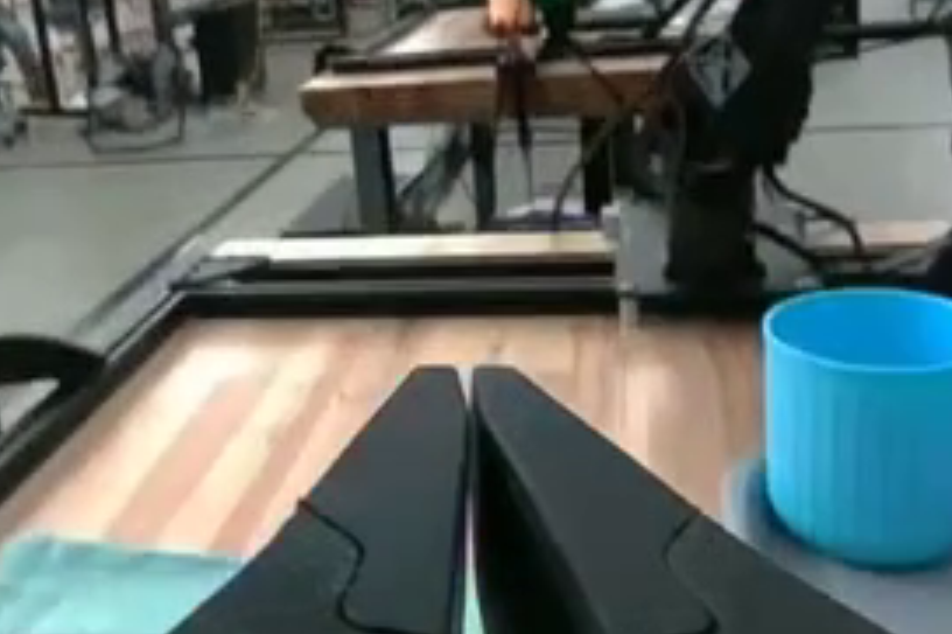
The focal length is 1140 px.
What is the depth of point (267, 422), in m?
0.654
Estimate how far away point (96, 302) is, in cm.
364.5
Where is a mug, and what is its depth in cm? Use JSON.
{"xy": [915, 450], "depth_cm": 45.1}
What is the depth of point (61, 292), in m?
3.789
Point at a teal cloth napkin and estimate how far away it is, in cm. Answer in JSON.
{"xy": [61, 590], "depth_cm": 49.5}
